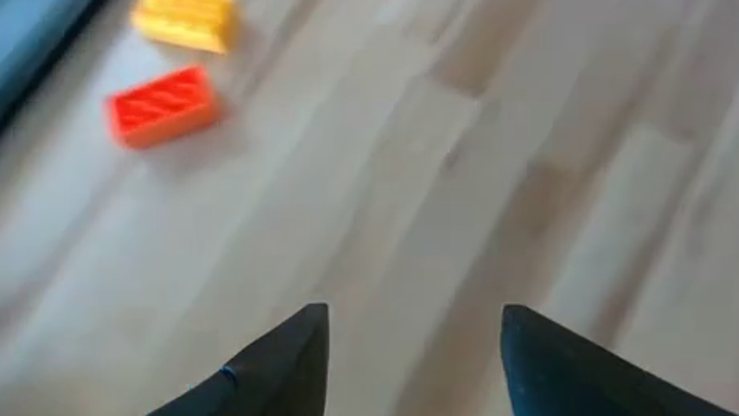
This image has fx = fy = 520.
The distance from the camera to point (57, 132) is 0.36 meters.
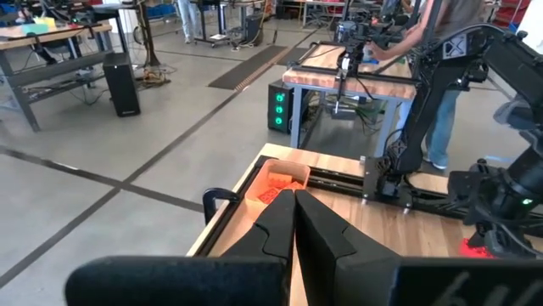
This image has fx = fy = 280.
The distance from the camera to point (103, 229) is 1.75 meters.
